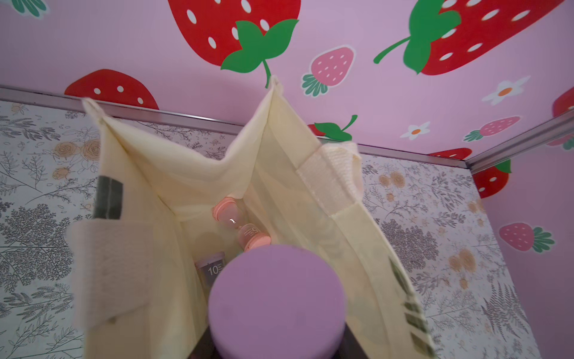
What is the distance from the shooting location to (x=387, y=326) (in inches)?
4.70

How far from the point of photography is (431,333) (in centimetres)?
36.2

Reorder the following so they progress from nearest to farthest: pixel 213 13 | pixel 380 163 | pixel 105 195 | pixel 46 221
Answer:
1. pixel 105 195
2. pixel 213 13
3. pixel 46 221
4. pixel 380 163

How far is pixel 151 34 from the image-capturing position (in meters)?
0.279

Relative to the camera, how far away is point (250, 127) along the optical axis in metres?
0.131

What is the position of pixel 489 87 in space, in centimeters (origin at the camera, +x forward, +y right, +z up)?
(37.3, 39.0, 17.1)

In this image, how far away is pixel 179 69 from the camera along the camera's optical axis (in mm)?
326

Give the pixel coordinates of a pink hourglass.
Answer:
(241, 225)

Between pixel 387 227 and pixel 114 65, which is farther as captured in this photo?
pixel 387 227

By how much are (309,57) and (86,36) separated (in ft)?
1.034

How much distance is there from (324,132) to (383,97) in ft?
0.436

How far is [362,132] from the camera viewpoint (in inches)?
18.46

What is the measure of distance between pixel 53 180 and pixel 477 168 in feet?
3.102

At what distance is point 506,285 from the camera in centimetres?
43.9

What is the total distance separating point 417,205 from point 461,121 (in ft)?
0.656

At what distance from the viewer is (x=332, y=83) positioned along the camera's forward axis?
13.87 inches

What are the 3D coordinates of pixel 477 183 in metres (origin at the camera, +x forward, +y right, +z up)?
(0.578, 0.572, 0.008)

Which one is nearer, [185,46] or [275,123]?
[275,123]
